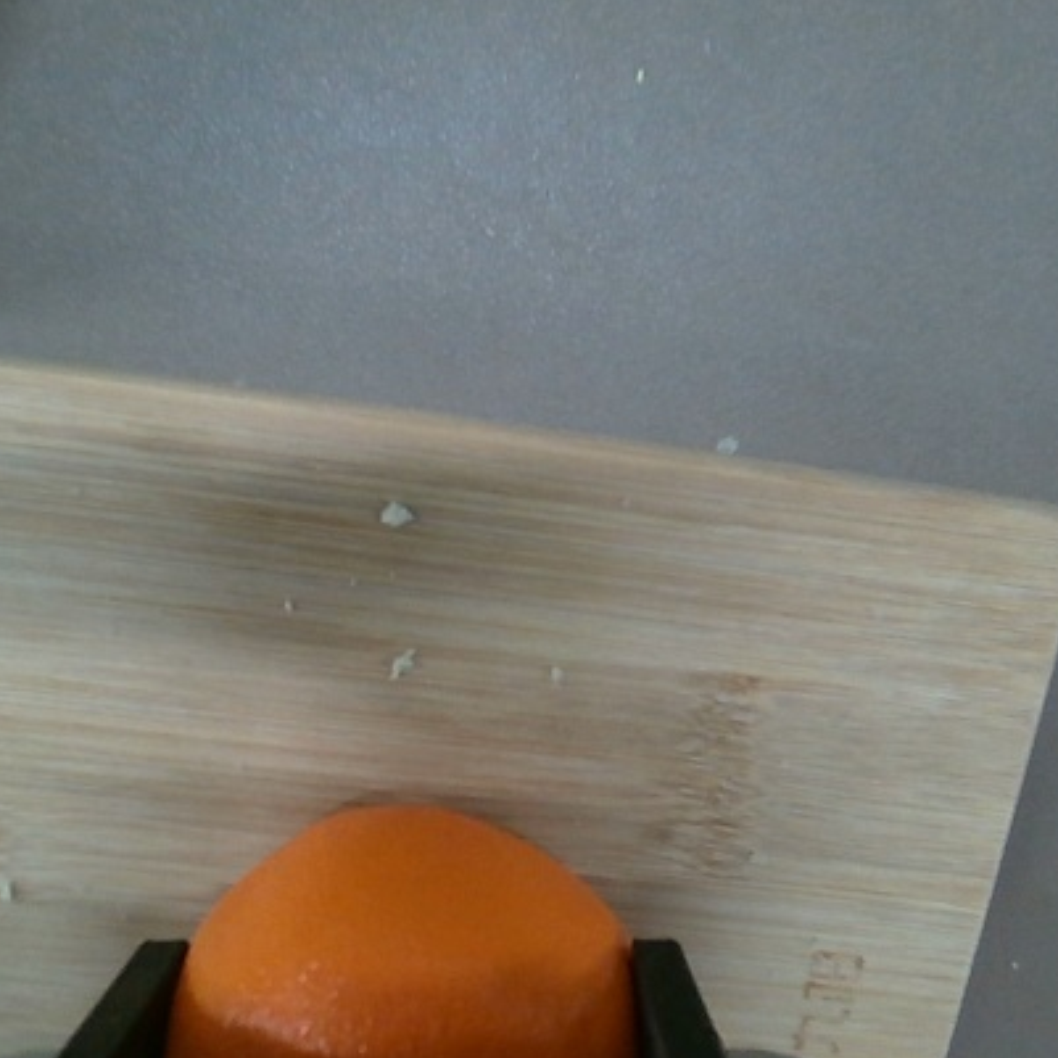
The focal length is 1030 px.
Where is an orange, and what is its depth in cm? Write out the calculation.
Location: (402, 1019)
Edge pixels: (175, 1011), (631, 1011)
Span in the image = 631 − 175 = 456 px
Actual span ≈ 6.1 cm
Depth = focal length × actual span ÷ span in the image = 1030 × 6.1 ÷ 456 = 13.8 cm
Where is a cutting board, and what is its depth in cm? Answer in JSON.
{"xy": [17, 650], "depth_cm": 16.5}
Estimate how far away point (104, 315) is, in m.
0.17
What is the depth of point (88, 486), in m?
0.16
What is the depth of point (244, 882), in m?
0.15
